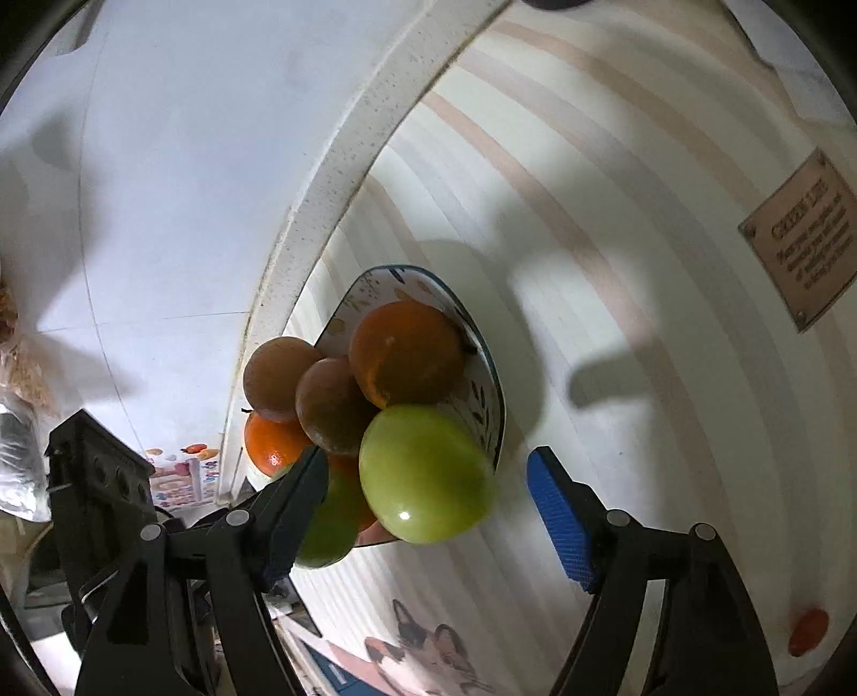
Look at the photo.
Query: Am I right that the green apple near <426, 474> is wider than 3 cm? Write 1 for yes and 0 for no.
Result: 1
